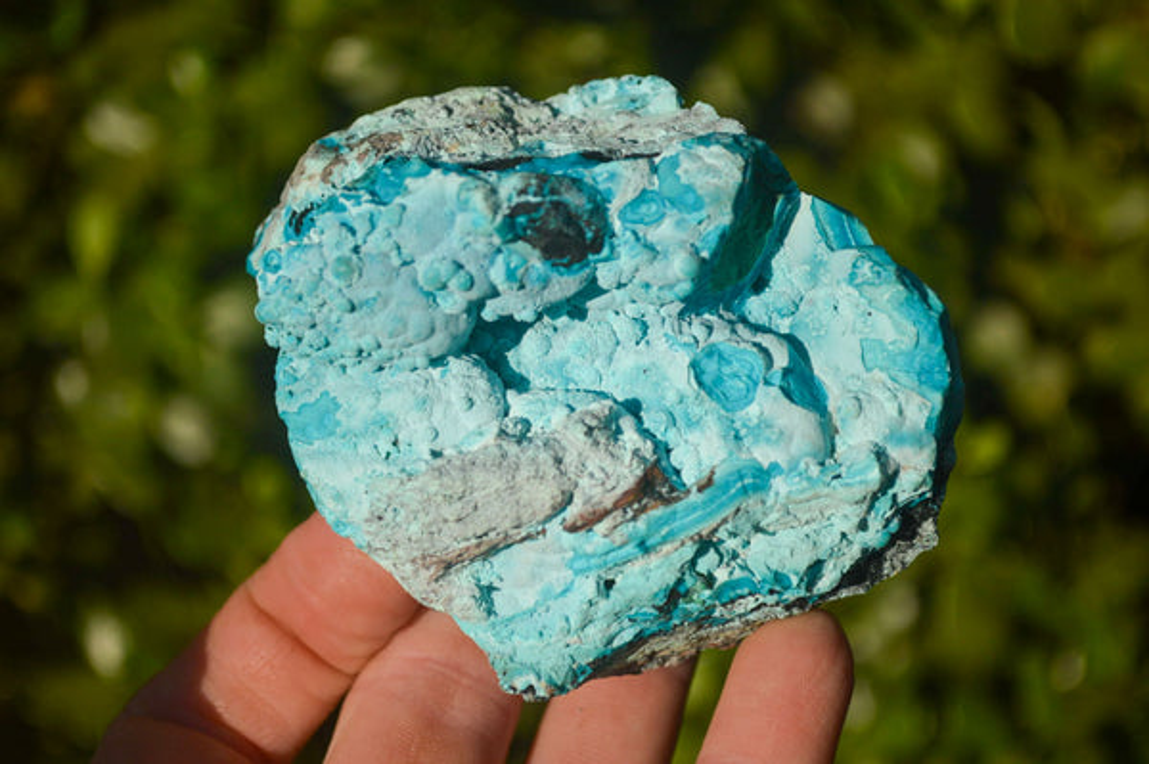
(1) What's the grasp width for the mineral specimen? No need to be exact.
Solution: approx. 0.09 m
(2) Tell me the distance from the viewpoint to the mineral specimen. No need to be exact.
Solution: approx. 0.19 m
